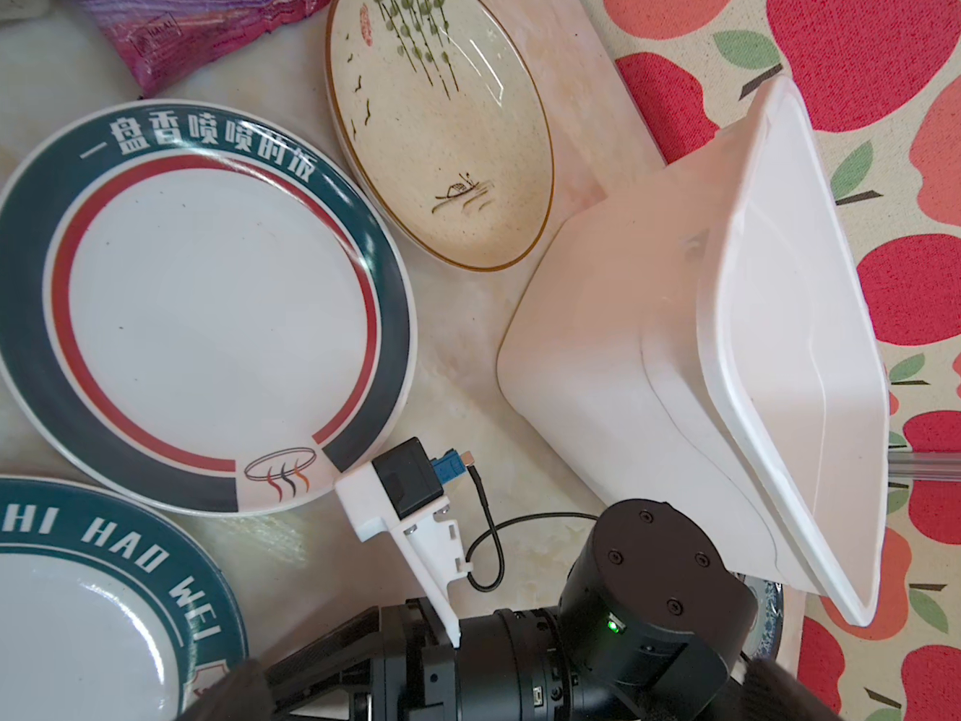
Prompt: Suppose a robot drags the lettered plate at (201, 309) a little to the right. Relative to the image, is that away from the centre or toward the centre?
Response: toward the centre

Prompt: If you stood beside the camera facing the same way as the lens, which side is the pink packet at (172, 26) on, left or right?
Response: left

